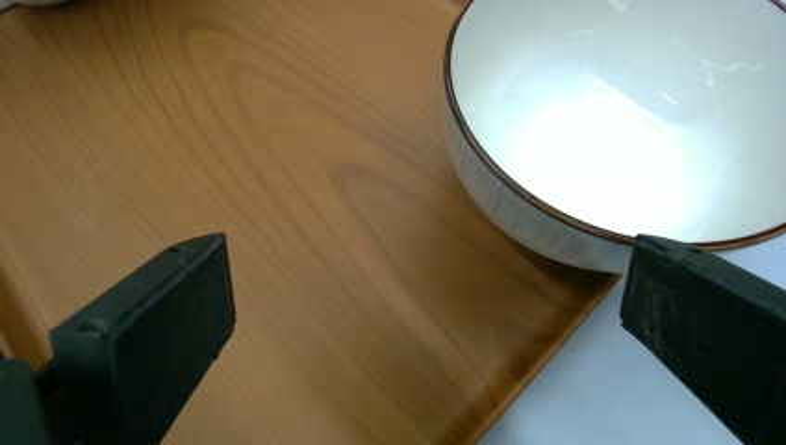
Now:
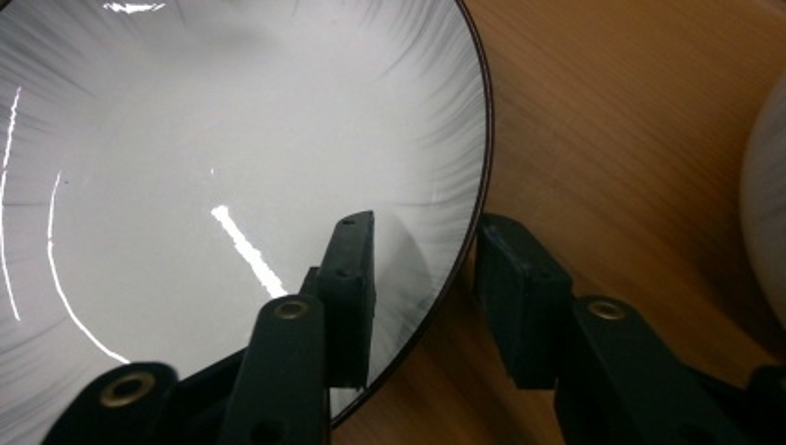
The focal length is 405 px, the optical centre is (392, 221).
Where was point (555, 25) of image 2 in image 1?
[384, 49]
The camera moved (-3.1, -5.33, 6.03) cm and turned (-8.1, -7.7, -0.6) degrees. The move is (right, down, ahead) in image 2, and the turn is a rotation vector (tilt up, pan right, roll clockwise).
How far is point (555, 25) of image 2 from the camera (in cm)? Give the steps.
Same point in image 1: (384, 49)
Lens distortion: small
Without the rotation = (384, 49) rotated by (8.1, 7.7, 0.6) degrees = (442, -25)
Shift in x = 442 - 555 = -113 px
Pixels from centre = 442 - 392 = 50 px
Depth = (focal length * move right - pixels from centre * move ahead) / shift = (405 * (-3.1) - 50 * 6.03) / (-113) = (-1255.5 - 301.5) / (-113) = -1557 / (-113) = 13.8 cm
